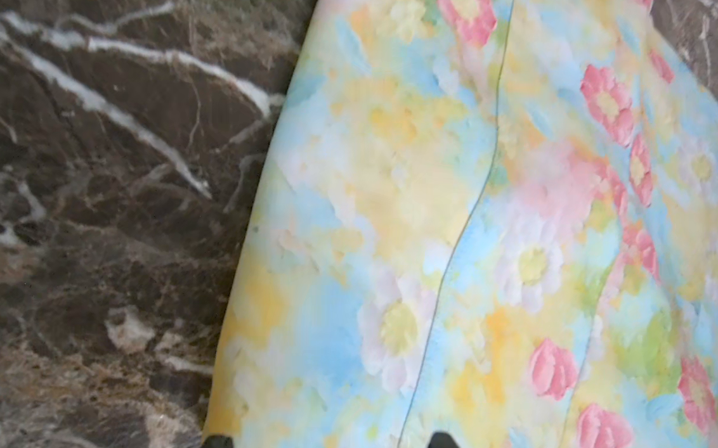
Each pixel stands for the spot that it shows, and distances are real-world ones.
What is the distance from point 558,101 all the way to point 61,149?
261 millimetres

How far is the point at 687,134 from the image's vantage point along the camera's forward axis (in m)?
0.360

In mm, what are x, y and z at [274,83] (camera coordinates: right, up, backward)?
(-39, 59, -190)

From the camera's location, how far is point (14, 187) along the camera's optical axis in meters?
0.136

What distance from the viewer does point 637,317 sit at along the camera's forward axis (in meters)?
0.283

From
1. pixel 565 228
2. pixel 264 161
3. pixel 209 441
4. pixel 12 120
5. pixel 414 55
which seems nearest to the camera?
pixel 209 441

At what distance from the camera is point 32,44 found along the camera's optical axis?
0.471 ft

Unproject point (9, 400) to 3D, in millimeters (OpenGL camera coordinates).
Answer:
(-112, -53, -128)

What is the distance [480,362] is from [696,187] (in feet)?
0.846

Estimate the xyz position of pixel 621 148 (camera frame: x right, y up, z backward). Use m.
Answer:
(0.172, 0.047, -0.298)

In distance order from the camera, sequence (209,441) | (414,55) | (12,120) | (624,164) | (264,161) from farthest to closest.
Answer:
(624,164), (414,55), (264,161), (12,120), (209,441)

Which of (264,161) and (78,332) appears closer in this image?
(78,332)

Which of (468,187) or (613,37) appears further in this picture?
(613,37)

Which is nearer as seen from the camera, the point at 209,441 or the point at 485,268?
the point at 209,441

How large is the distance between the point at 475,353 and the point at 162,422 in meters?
0.145

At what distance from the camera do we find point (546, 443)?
23.5 centimetres

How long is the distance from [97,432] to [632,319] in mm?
295

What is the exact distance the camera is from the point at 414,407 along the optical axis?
0.194 meters

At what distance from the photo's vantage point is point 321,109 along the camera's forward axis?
0.182m

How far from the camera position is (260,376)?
149 mm

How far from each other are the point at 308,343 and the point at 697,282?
1.035 feet

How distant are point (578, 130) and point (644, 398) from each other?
158mm

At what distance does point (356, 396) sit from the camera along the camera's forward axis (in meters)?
0.174
